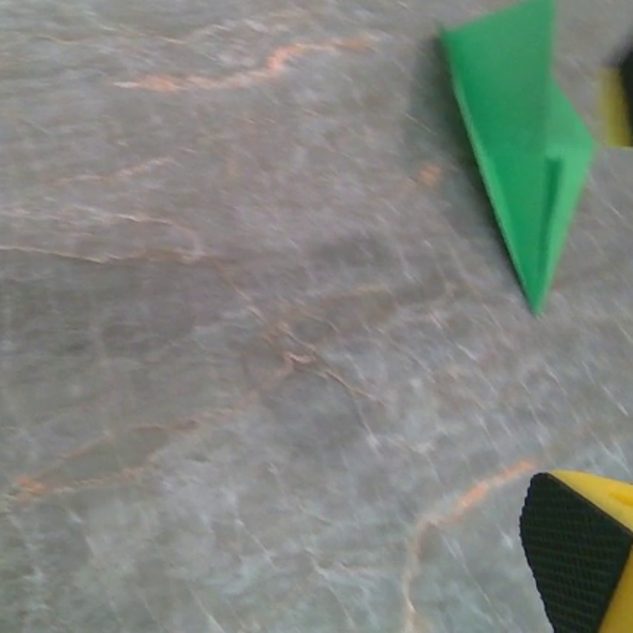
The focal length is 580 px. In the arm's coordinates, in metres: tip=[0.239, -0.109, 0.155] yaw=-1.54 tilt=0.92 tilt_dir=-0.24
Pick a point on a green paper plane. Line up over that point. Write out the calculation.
Green paper plane: pixel (531, 141)
Where the gripper would land: (123, 523)
Error right in the image ≈ 0.208 m
Error up in the image ≈ 0.199 m
Image right, in the arm's axes = (cos(yaw), sin(yaw)) = (cos(-1.54), sin(-1.54)) = (0.031, -1.000)
Image up, in the arm's axes = (-sin(yaw), cos(yaw)) = (1.000, 0.031)
Move = error right * image right + error up * image up = 0.208 * (0.031, -1.000) + 0.199 * (1.000, 0.031) = (0.205, -0.202) m
Goal = tip + move = (0.239, -0.109) + (0.205, -0.202) = (0.444, -0.311) m
Length of the move = sqrt(0.205^2 + (-0.202)^2) = 0.288 m
Already lined up (within 0.02 m)? 0.288 >= 0.02, so no
